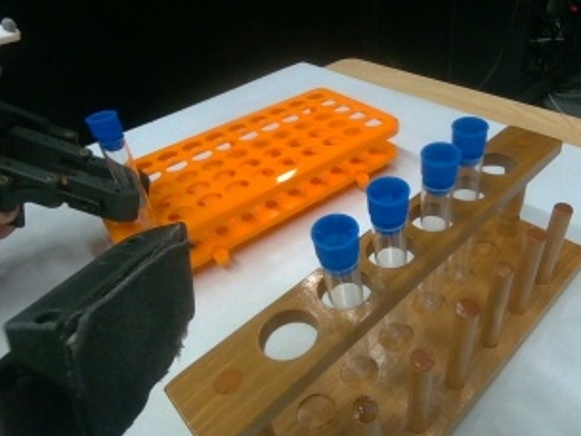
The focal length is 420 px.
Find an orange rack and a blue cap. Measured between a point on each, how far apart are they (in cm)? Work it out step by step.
Orange rack: pixel (251, 171), depth ≈ 32.4 cm
Blue cap: pixel (335, 230), depth ≈ 14.6 cm
Gap across the image ≈ 8.2 cm
Depth gap = 32.4 - 14.6 = 17.8 cm
Total distance = √(gap across the image² + depth gap²) = √(8.2² + 17.8²) = 19.6 cm
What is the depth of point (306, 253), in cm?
31.6
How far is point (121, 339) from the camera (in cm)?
6.4
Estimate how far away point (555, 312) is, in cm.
25.2
